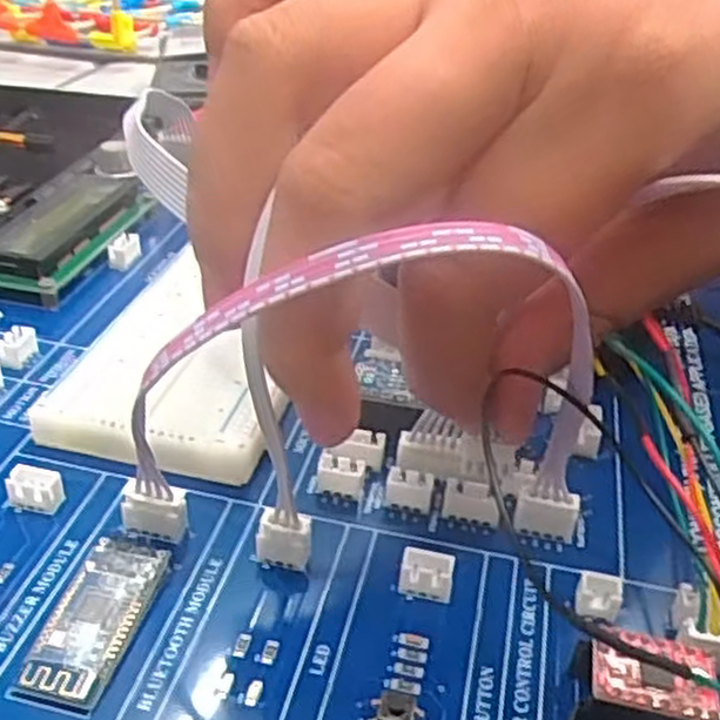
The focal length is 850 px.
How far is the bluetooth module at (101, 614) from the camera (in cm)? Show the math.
Opposite edges: (143, 542), (51, 705)
Physical size ≈ 3.6 cm
Apparent size = √((143 − 51)² + (705 − 542)²) = 187 px
Depth = focal length × physical size / apparent size = 850 × 3.6 / 187 = 16.4 cm
